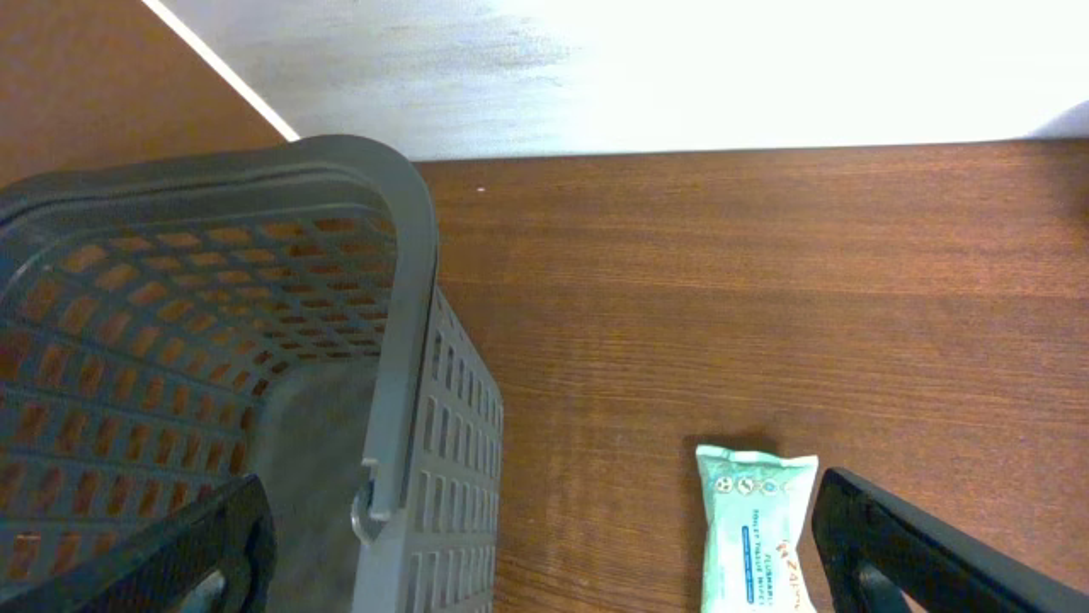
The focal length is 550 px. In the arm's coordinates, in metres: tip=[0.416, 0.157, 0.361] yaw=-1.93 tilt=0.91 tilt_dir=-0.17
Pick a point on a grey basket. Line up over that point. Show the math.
Grey basket: at (235, 341)
Going straight down, the gripper lands at: (656, 547)
Error right in the image ~ -0.330 m
Error up in the image ~ 0.155 m
Image right, in the arm's axes = (cos(yaw), sin(yaw)) = (cos(-1.93), sin(-1.93)) = (-0.352, -0.936)
Image up, in the arm's axes = (-sin(yaw), cos(yaw)) = (0.936, -0.352)
Move = error right * image right + error up * image up = -0.330 * (-0.352, -0.936) + 0.155 * (0.936, -0.352) = (0.261, 0.254) m
New position = tip + move = (0.416, 0.157) + (0.261, 0.254) = (0.677, 0.411) m
Distance to move = sqrt(0.261**2 + 0.254**2) = 0.364 m
Lined up before moving (within 0.02 m)? 0.364 >= 0.02, so no
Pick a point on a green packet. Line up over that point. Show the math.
Green packet: at (758, 484)
Going straight down, the gripper lands at: (656, 547)
Error right in the image ~ 0.077 m
Error up in the image ~ 0.041 m
Image right, in the arm's axes = (cos(yaw), sin(yaw)) = (cos(-1.93), sin(-1.93)) = (-0.352, -0.936)
Image up, in the arm's axes = (-sin(yaw), cos(yaw)) = (0.936, -0.352)
Move = error right * image right + error up * image up = 0.077 * (-0.352, -0.936) + 0.041 * (0.936, -0.352) = (0.011, -0.087) m
New position = tip + move = (0.416, 0.157) + (0.011, -0.087) = (0.427, 0.070) m
Distance to move = sqrt(0.011**2 + (-0.087)**2) = 0.088 m
Lined up before moving (within 0.02 m)? 0.088 >= 0.02, so no
